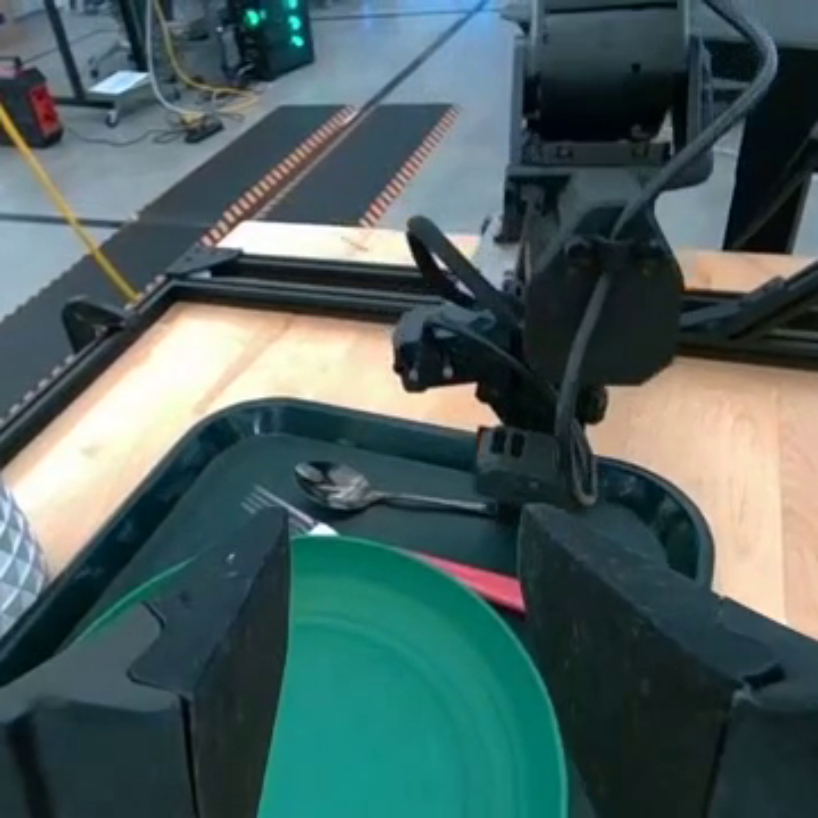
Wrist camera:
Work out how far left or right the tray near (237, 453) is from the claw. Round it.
left 9 cm
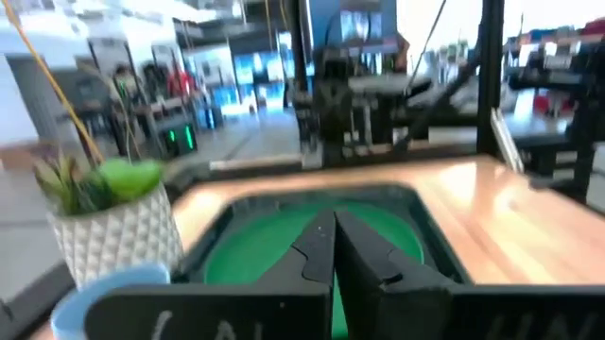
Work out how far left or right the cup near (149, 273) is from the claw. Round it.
left 15 cm
